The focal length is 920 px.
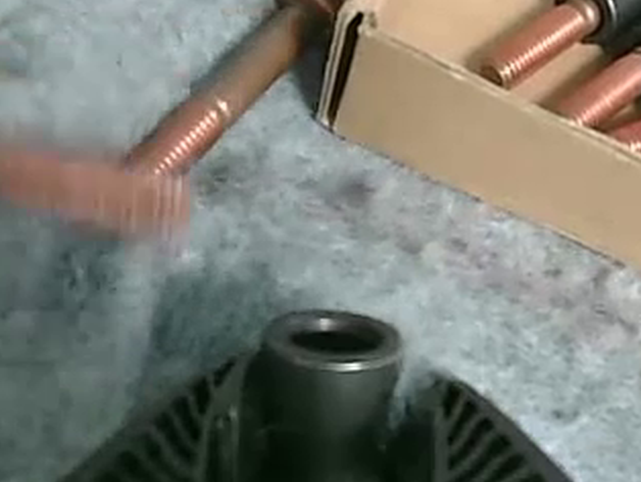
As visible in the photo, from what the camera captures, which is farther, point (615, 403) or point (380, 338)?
point (615, 403)

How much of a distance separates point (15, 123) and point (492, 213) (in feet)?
0.33

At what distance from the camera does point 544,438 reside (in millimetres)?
178

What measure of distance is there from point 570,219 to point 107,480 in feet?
0.41

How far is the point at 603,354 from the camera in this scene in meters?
0.19

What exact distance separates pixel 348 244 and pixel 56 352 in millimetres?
60

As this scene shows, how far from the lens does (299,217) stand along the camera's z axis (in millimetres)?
191

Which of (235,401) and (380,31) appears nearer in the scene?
(235,401)

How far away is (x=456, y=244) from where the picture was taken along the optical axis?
0.19m

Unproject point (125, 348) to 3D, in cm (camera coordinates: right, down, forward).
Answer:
(-3.6, 2.0, 17.4)

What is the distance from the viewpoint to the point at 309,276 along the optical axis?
0.607 ft

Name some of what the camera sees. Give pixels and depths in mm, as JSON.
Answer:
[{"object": "cardboard box", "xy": [619, 199], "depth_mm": 180}, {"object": "dark sleeve", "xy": [317, 476], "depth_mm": 114}, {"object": "blurred held bolt", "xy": [9, 178], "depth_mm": 179}]

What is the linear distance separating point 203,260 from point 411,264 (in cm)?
4.3

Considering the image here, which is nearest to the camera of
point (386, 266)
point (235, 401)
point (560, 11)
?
point (235, 401)

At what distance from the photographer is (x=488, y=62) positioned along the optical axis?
0.689 feet

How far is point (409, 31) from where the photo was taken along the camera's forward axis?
0.22 m

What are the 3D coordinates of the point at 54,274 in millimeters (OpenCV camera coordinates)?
(-50, 6, 178)

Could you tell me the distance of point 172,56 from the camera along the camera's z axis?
20.3 centimetres
